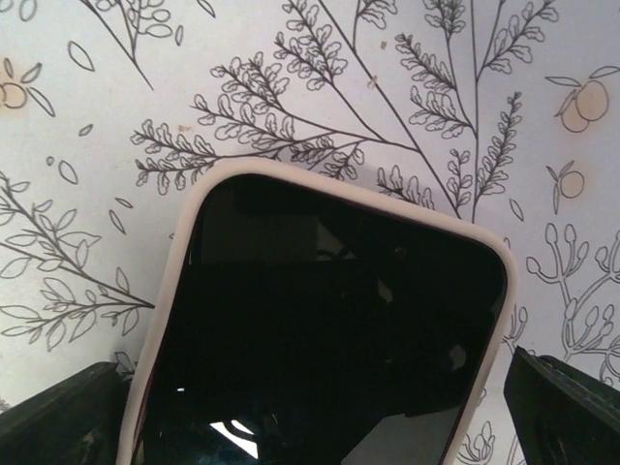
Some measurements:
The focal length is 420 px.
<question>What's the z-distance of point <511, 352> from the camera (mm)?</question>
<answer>approximately 109 mm</answer>
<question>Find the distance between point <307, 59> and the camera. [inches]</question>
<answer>approximately 3.6 in</answer>
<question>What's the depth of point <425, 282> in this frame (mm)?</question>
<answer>approximately 97 mm</answer>
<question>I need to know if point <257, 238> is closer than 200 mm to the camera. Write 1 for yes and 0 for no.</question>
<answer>1</answer>
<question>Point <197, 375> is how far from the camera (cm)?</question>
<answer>approximately 9.4 cm</answer>
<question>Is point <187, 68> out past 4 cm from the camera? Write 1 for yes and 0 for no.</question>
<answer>1</answer>
